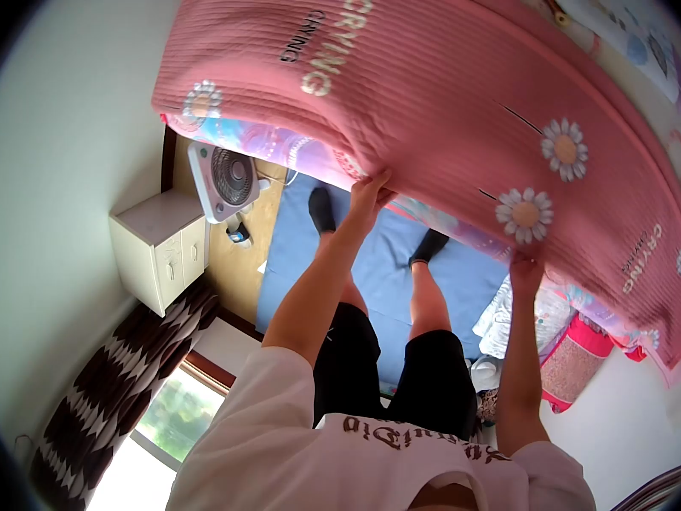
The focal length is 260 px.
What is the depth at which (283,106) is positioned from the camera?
0.494 m

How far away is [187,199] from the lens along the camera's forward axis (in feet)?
4.019

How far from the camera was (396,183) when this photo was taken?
1.764ft

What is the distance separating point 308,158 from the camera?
1.864 feet

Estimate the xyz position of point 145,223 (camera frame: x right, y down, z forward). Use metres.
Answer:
(-1.066, -0.169, 1.124)

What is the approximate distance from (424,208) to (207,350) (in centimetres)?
149.7

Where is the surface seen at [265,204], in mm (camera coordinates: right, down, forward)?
(-362, -245, 1210)

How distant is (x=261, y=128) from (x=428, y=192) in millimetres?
412

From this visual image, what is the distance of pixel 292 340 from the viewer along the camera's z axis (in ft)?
1.148

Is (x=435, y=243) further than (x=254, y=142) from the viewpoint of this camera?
Yes

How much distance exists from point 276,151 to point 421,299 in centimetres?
60.0

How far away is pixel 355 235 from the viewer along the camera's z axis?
1.553ft

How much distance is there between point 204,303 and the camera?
4.787 ft

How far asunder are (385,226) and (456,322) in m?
0.639

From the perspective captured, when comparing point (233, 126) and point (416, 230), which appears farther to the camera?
point (416, 230)

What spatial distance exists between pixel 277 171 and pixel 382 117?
757 millimetres

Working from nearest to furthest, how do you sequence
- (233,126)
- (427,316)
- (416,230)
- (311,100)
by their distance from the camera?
(311,100) < (233,126) < (427,316) < (416,230)

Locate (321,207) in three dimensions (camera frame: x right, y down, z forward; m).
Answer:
(-0.077, -0.193, 1.040)

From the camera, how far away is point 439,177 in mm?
501

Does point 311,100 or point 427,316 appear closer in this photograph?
point 311,100

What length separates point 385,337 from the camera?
1356 mm

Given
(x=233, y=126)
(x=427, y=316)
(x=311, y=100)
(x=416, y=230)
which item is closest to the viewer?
(x=311, y=100)

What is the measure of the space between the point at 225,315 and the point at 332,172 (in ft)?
5.006
